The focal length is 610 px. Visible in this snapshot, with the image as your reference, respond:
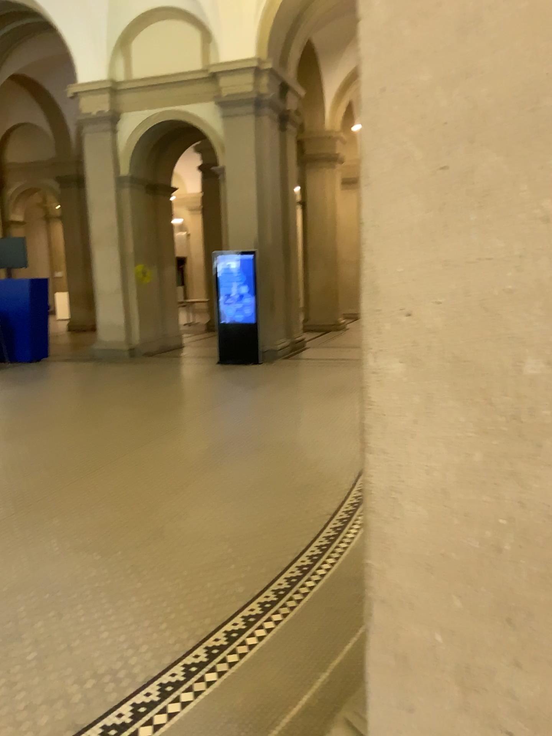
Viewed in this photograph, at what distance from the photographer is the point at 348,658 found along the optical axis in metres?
2.22

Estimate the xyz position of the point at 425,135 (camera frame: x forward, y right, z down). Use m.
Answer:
(1.03, 0.25, -0.39)

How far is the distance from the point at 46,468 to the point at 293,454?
1.83 m

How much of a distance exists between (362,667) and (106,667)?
0.92m

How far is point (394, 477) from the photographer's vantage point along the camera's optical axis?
3.85 feet

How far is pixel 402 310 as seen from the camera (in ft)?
3.65

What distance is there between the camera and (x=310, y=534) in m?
3.29

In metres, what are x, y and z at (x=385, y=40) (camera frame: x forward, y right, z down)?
(1.09, 0.19, -0.58)

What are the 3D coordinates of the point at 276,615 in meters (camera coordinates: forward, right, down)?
(2.51, 0.00, 1.03)

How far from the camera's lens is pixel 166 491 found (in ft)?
13.1

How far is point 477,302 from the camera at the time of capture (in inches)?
39.4

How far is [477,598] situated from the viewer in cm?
107

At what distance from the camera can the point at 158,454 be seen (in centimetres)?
475

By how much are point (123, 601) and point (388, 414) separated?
196 cm

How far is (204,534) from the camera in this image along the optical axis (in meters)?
3.33

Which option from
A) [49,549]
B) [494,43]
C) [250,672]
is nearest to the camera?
[494,43]

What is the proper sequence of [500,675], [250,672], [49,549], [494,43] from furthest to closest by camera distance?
[49,549]
[250,672]
[500,675]
[494,43]

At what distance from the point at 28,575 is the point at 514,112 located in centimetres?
288

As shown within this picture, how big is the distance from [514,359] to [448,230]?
24cm

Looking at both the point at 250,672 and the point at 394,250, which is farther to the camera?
the point at 250,672

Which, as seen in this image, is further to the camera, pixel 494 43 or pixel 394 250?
pixel 394 250

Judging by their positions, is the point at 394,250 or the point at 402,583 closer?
the point at 394,250

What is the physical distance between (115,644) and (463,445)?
6.07 ft
